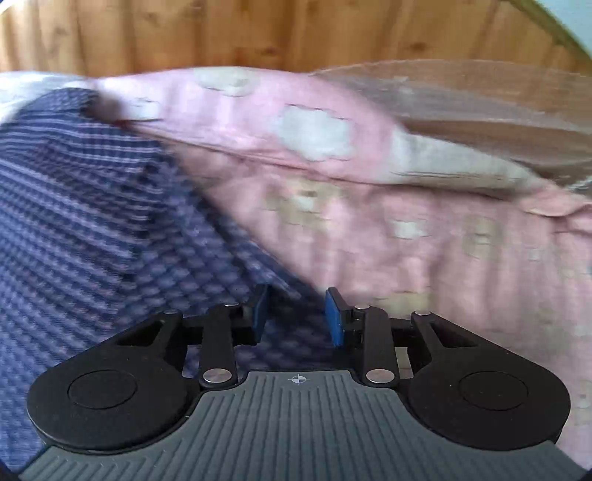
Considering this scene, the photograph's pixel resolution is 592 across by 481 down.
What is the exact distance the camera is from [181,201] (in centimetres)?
19.8

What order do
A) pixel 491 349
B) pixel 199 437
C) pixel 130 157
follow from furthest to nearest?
pixel 130 157, pixel 491 349, pixel 199 437

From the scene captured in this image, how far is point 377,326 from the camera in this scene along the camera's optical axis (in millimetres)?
83

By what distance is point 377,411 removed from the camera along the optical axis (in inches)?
1.83

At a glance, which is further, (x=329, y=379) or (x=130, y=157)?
(x=130, y=157)

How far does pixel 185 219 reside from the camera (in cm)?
19.3

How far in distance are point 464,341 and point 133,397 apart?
0.300ft

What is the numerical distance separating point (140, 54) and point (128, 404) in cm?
35.2

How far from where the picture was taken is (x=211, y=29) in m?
0.219

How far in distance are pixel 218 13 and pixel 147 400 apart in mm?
315

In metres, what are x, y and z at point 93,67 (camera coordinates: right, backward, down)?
(-0.271, -0.231, -0.224)

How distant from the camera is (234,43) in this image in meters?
0.235

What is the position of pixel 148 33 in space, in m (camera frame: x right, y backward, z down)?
(-0.172, -0.211, -0.233)

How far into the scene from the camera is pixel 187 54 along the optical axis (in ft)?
0.794

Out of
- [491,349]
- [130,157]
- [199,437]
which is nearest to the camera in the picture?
[199,437]

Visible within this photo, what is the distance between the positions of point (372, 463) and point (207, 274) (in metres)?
0.161

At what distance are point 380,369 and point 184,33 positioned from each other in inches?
13.18

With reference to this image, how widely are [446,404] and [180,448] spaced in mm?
54

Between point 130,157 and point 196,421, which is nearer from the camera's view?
point 196,421

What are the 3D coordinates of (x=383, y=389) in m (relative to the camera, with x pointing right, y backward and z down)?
(0.018, -0.053, 0.034)

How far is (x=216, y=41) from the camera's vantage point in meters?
0.232

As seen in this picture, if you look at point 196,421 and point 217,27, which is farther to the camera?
point 217,27

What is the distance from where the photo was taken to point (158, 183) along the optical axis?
0.204 m
